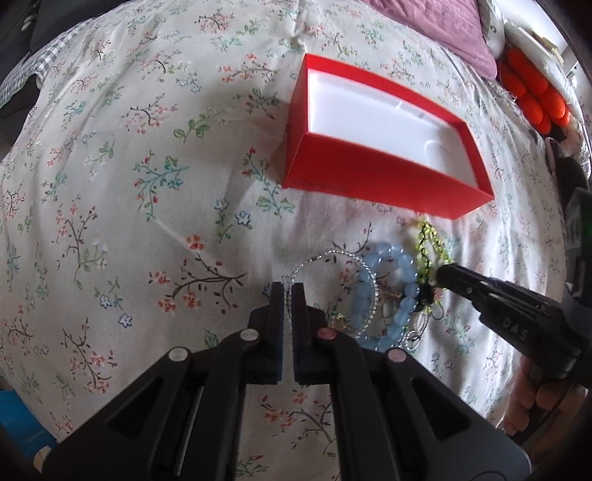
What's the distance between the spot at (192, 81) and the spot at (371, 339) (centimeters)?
26.6 centimeters.

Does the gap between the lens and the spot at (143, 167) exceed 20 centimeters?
Nope.

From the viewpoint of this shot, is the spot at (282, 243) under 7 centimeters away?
Nope.

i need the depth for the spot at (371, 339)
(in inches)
5.4 inches.

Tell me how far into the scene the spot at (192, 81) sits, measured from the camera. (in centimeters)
17.0 centimeters.

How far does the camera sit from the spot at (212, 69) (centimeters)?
17.6 centimeters.

